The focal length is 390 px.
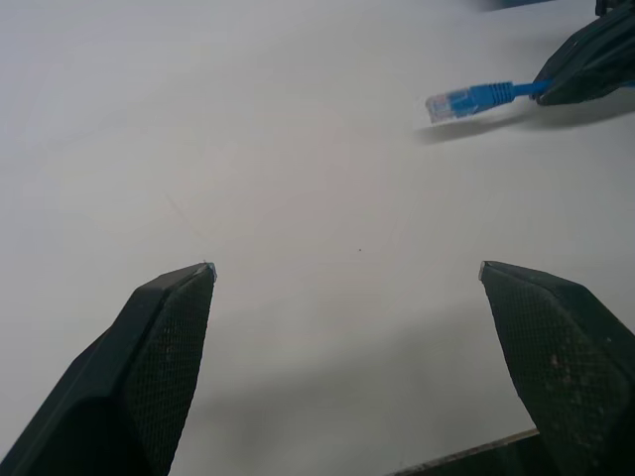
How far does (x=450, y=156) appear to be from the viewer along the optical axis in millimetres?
209

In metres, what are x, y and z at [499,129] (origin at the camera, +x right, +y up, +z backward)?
(0.103, 0.062, -0.219)

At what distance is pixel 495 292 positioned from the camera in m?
0.095

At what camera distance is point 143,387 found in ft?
0.205

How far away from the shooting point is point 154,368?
0.215ft

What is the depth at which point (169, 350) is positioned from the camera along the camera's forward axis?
0.071 metres

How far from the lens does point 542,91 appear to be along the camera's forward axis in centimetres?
20.2

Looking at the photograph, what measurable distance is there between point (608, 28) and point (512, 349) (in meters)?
0.185

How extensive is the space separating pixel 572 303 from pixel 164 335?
7.3 cm

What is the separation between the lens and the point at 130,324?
6.6 centimetres

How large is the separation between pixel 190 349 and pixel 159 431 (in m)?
0.018

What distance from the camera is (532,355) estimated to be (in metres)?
0.078

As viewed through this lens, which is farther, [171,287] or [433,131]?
[433,131]

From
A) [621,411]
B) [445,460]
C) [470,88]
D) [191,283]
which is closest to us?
[621,411]

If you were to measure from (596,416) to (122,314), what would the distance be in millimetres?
80

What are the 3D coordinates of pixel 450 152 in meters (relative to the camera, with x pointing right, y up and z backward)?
(0.072, 0.047, -0.211)

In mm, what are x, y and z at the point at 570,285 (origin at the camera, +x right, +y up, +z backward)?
(50, -9, -76)

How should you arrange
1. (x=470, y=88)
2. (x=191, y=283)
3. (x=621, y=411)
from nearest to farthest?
(x=621, y=411)
(x=191, y=283)
(x=470, y=88)

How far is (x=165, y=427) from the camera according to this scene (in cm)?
6.9

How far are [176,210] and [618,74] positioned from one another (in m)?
0.226

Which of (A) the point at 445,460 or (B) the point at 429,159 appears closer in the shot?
(A) the point at 445,460

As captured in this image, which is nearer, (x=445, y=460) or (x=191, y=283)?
(x=191, y=283)
